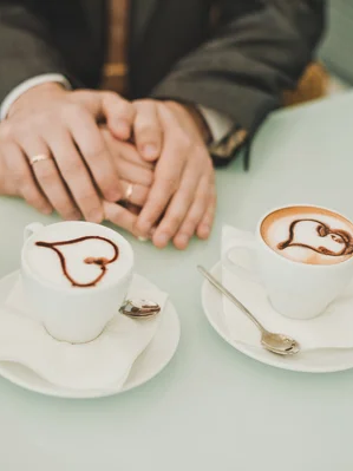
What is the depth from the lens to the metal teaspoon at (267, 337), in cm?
63.8
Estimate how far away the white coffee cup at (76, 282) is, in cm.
57.6
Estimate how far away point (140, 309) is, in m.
0.643
